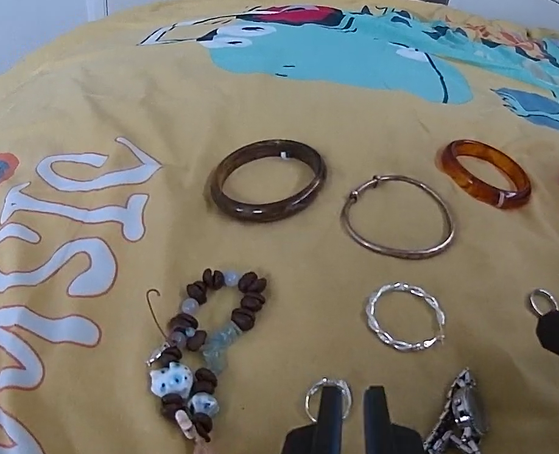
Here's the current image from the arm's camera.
Looking through the camera, the watch at x=458, y=422 is about 12.1 centimetres away.
Ranking the spot at x=100, y=51 and the yellow printed bedspread at x=297, y=267 by depth, the farther comes out as the spot at x=100, y=51.
Taking depth into account, the spot at x=436, y=345 and the spot at x=544, y=235 are 13.2 centimetres apart.
Between the spot at x=436, y=345 and the spot at x=239, y=179, the greater distance from the camera belongs to the spot at x=239, y=179.
The spot at x=544, y=235 is at a depth of 20.8 centimetres.
By my estimate, the spot at x=43, y=194 is 22.2 centimetres from the camera.
